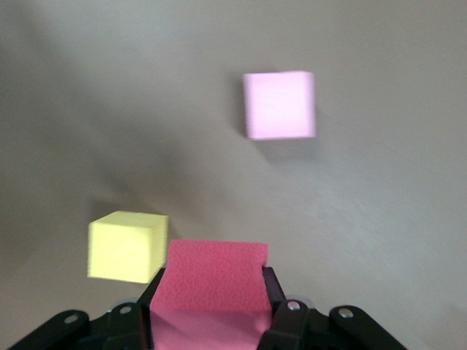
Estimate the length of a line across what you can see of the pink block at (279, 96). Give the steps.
True size ≈ 6.3 cm
Opposite edges: (278, 72), (281, 138)
Size in the image = sqrt((281 - 278)^2 + (138 - 72)^2) = 66 px
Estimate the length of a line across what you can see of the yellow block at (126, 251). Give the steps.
True size ≈ 7.7 cm
Opposite edges: (124, 280), (129, 212)
Size in the image = sqrt((129 - 124)^2 + (280 - 212)^2) = 68 px
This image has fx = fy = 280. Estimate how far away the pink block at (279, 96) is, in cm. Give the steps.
Distance from the camera = focal length * true size / size in the image = 280 * 6.3 / 66 = 26.7 cm
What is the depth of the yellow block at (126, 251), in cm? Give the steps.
Distance from the camera = focal length * true size / size in the image = 280 * 7.7 / 68 = 31.7 cm
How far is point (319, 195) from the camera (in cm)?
33.9
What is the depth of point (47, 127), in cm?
34.4
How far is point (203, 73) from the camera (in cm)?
33.3
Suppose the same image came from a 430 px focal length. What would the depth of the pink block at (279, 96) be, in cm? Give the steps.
Distance from the camera = focal length * true size / size in the image = 430 * 6.3 / 66 = 41.0 cm
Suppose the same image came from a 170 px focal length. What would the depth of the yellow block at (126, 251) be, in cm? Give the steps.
Distance from the camera = focal length * true size / size in the image = 170 * 7.7 / 68 = 19.2 cm
